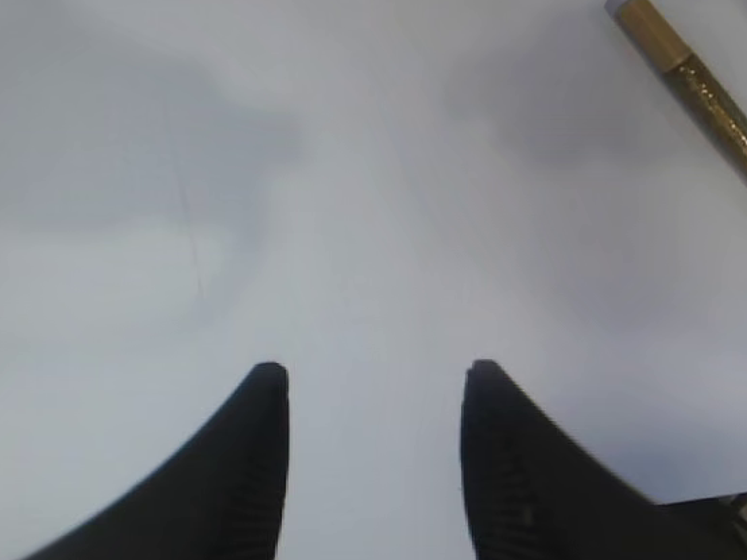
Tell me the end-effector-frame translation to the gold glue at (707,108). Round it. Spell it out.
Right by thirteen centimetres; up by two centimetres; forward by sixteen centimetres
